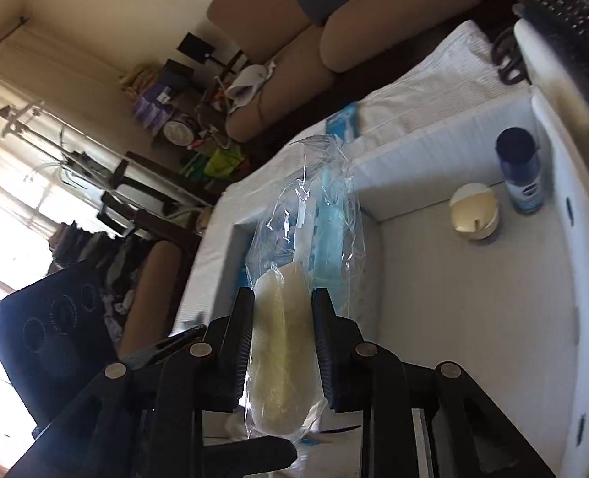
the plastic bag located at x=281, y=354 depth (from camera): 0.103 metres
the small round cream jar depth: 0.189 metres
